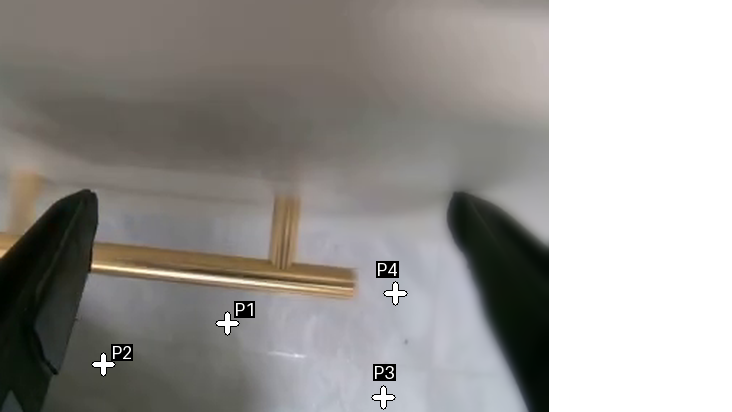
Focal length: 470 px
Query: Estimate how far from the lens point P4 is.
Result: approx. 22.5 in
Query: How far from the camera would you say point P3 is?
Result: approx. 22.5 in
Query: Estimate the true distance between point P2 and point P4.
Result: approx. 14.5 in
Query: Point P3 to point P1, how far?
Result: approx. 8.2 in
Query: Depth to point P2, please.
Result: approx. 22.2 in
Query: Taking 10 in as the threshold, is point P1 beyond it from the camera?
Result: yep
